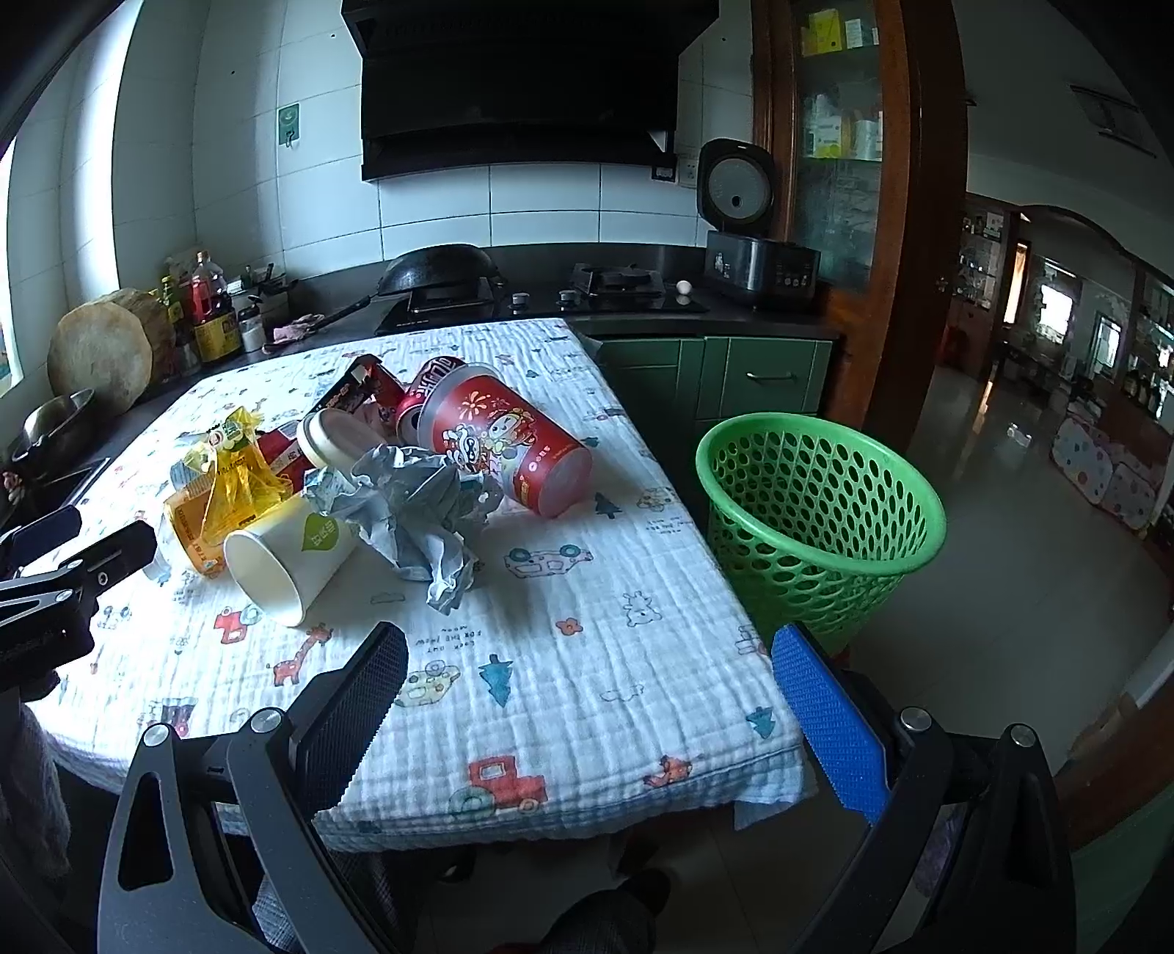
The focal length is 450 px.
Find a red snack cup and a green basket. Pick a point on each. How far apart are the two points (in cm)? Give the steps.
Red snack cup: pixel (475, 419), depth: about 30.7 cm
Green basket: pixel (821, 518), depth: about 53.9 cm
Difference in the image plane: about 39.7 cm
Depth difference = 53.9 - 30.7 = 23.2 cm
Distance = sqrt(difference in the image plane^2 + depth difference^2) = sqrt(39.7^2 + 23.2^2) = 46.0 cm
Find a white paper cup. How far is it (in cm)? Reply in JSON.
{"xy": [283, 558], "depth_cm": 19.9}
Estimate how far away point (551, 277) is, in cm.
124.5
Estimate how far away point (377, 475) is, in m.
0.242
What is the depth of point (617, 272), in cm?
106.7
